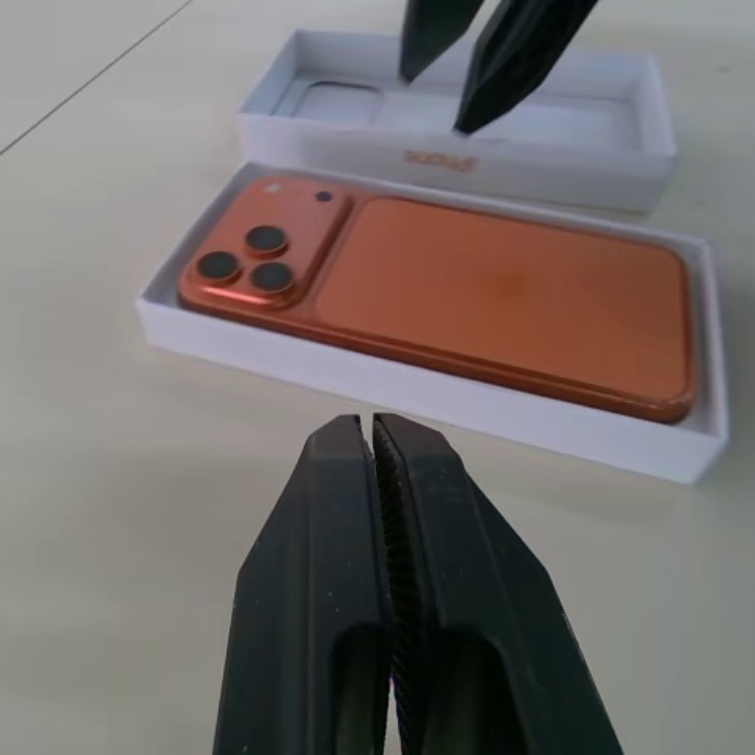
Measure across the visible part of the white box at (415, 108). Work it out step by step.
Actual size ≈ 18.8 cm
Opposite edges: (252, 91), (674, 136)
Size in the image = √((674 - 252)² + (136 - 91)²) = 424 px
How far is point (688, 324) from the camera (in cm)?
18.2
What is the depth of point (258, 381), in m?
0.206
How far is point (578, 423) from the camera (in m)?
0.170
